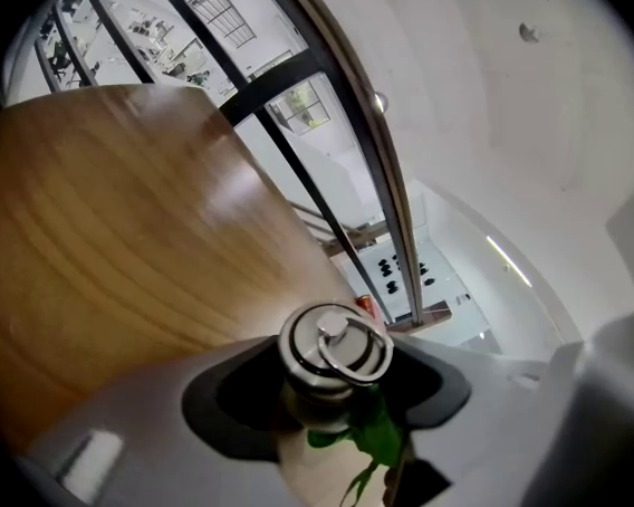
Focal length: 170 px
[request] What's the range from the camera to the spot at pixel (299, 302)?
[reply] 24 centimeters
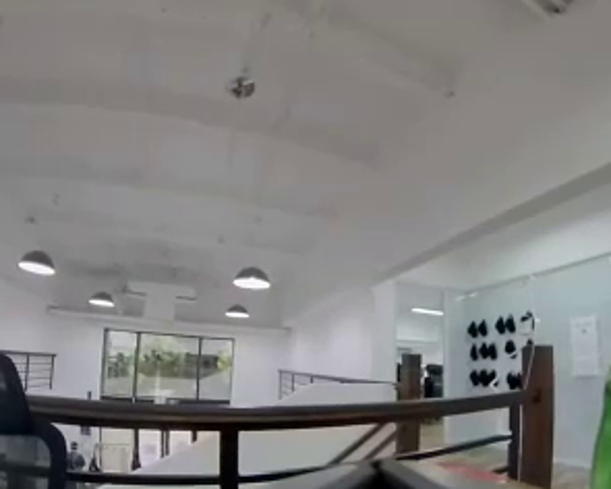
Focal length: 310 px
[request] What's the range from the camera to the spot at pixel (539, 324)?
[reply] 299 centimeters
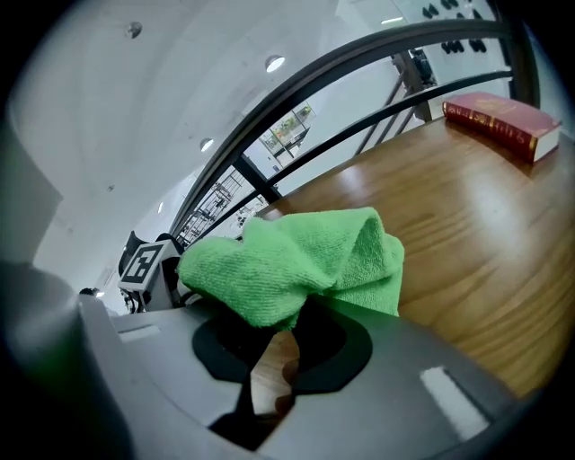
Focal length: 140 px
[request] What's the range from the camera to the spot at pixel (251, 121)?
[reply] 36 centimeters
